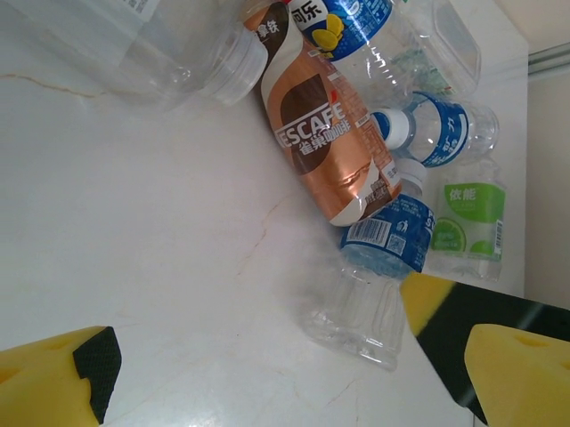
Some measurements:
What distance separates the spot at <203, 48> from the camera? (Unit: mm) 153 mm.
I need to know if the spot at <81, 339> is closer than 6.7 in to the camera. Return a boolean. true
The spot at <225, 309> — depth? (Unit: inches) The spot at <225, 309> sits about 8.4 in away.
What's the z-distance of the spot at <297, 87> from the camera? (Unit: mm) Roughly 198 mm from the viewpoint.
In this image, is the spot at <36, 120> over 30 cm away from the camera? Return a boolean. false
